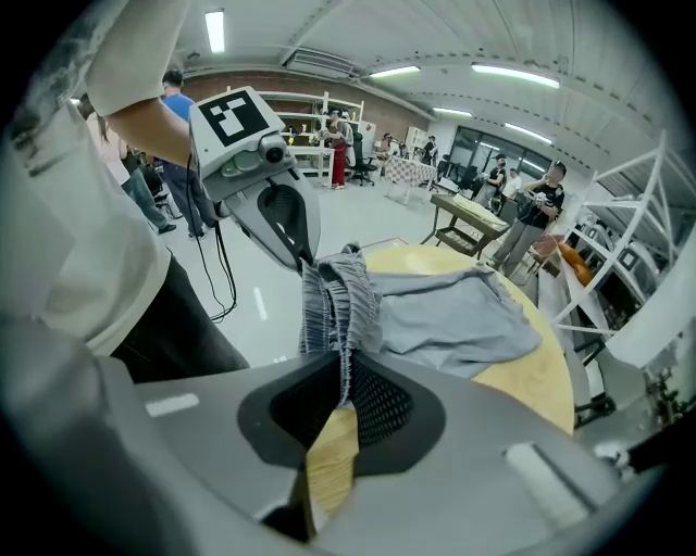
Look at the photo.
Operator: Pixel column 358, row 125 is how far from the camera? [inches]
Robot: Approximately 127.9in.
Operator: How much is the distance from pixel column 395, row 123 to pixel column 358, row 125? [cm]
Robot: Around 178.7cm, point to point.
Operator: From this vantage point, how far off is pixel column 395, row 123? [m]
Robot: Depth: 4.004m.
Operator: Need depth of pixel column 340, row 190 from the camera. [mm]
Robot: I'd say 3005mm.
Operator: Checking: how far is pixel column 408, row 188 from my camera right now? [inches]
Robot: I'd say 109.4in.
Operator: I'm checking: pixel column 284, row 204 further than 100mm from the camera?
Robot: yep
